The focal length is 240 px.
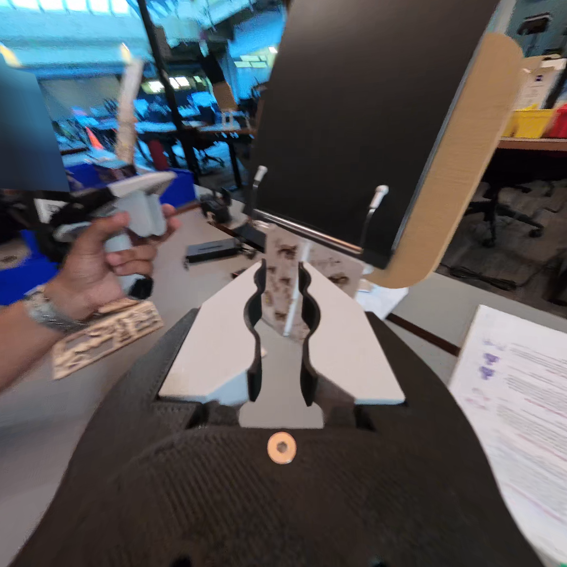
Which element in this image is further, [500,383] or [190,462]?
[500,383]

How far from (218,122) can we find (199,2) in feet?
9.610

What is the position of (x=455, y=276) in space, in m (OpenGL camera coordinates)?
(1.114, 0.047, -1.541)

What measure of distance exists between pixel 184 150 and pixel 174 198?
0.875 meters

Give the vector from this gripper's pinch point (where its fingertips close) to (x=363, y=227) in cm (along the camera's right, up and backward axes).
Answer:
(9.4, 5.1, -12.5)

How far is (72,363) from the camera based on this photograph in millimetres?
391

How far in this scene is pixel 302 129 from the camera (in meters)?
0.334

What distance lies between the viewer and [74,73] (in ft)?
14.639

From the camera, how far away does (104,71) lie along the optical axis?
15.453 ft

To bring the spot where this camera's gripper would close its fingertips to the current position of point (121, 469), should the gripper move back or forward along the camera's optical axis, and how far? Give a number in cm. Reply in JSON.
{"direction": "back", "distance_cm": 10.3}

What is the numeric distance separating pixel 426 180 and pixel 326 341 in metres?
0.235

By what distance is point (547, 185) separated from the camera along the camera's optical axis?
2454 mm

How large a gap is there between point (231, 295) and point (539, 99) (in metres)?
1.958

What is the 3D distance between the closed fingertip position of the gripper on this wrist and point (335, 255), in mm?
157

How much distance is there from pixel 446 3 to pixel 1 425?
0.704 metres

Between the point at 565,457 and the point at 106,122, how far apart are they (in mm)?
6638

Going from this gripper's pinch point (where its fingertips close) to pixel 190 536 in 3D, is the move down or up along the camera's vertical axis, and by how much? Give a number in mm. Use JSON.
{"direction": "down", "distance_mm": 56}

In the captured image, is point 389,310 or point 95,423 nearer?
point 95,423

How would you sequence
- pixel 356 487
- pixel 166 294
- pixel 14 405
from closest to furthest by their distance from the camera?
pixel 356 487, pixel 14 405, pixel 166 294

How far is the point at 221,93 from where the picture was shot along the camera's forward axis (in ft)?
7.835

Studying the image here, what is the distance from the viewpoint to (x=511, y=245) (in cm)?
173.0

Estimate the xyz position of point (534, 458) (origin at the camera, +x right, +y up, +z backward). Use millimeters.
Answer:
(252, -176, -239)

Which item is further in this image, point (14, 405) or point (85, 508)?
point (14, 405)

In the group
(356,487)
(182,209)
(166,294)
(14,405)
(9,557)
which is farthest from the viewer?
(182,209)

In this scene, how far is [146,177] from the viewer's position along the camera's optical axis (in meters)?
0.260

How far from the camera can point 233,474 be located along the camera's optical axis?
4.6 centimetres

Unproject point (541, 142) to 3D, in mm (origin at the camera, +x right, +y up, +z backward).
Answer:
(1065, 583, -982)
